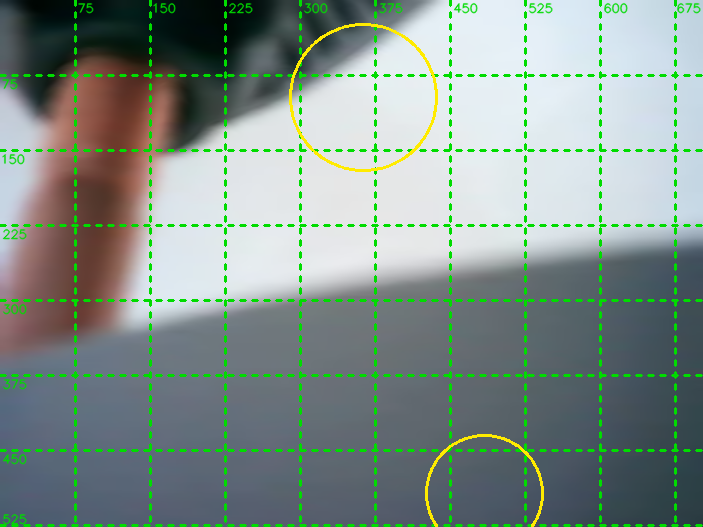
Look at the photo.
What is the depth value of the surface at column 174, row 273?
Around 11.5in
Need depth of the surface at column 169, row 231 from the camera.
Around 12.5in
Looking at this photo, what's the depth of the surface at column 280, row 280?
Around 10.9in
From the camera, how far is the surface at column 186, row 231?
Around 12.4in
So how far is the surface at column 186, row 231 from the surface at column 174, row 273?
Around 1.4in
